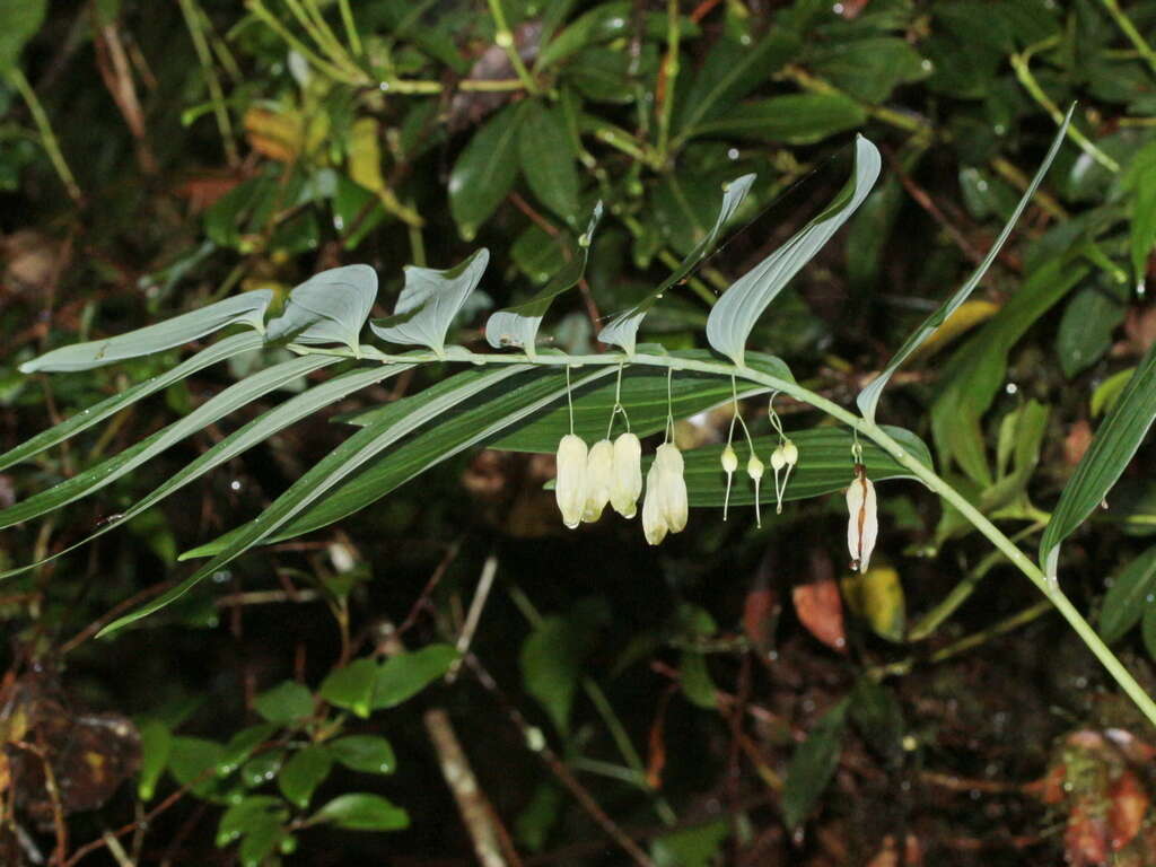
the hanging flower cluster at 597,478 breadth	2.0 cm
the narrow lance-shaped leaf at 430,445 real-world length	9.4 cm
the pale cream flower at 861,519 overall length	2.2 cm
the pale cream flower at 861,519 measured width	0.6 cm
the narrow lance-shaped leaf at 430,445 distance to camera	35.6 cm
